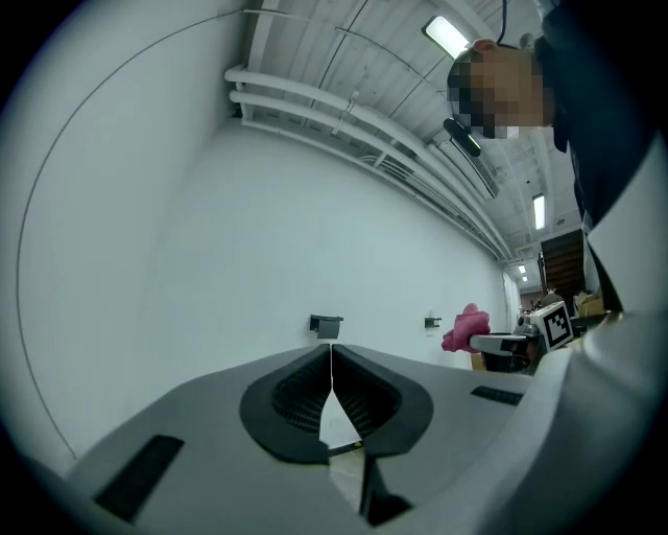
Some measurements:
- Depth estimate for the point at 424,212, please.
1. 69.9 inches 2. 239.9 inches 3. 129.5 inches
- 1. 69.9 inches
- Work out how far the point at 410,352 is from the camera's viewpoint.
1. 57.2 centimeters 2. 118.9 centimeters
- 2. 118.9 centimeters
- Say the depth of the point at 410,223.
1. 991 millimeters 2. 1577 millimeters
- 2. 1577 millimeters
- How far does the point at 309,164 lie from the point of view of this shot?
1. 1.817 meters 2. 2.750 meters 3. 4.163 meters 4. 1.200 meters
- 4. 1.200 meters
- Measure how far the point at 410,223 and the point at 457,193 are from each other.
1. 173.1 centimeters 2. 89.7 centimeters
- 2. 89.7 centimeters
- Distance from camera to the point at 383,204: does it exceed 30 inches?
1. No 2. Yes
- 2. Yes
